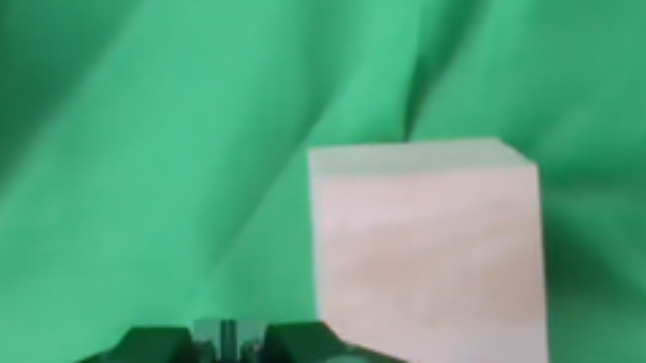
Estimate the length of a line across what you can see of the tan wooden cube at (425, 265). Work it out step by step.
Actual span ≈ 6.0 cm
Edges: (318, 271), (544, 259)
Apparent span = √((544 - 318)² + (271 - 259)²) = 226 px
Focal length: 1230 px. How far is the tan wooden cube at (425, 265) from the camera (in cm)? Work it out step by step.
Distance = focal length · actual span / apparent span = 1230 · 6.0 / 226 = 32.7 cm
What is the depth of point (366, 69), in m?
0.387
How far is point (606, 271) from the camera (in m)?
0.386
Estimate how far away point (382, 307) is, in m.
0.330
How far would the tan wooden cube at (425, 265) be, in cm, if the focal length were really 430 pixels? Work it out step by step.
Distance = focal length · actual span / apparent span = 430 · 6.0 / 226 = 11.4 cm
